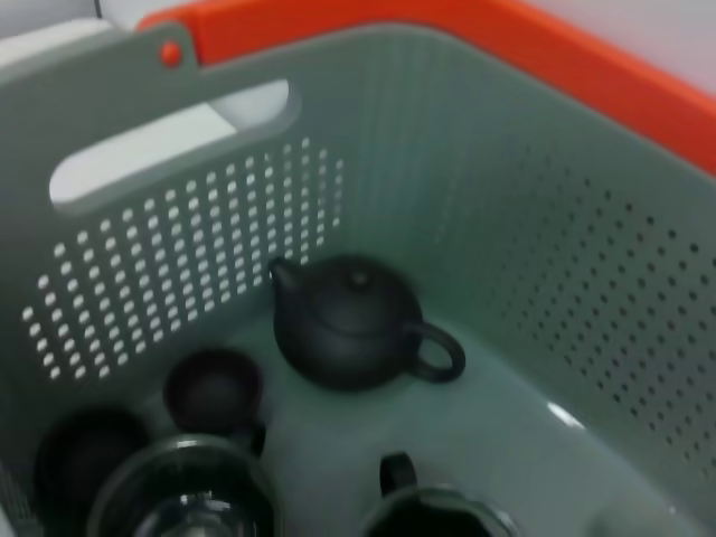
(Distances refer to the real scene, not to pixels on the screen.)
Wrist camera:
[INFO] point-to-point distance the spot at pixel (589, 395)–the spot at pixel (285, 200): 7.3 inches
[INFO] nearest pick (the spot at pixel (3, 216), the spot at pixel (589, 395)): the spot at pixel (3, 216)
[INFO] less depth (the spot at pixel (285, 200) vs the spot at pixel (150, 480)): the spot at pixel (150, 480)
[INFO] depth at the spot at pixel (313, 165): 13.4 inches
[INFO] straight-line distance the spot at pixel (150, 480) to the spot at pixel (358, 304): 4.9 inches
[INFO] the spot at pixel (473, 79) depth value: 11.9 inches
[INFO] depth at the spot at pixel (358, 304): 13.6 inches
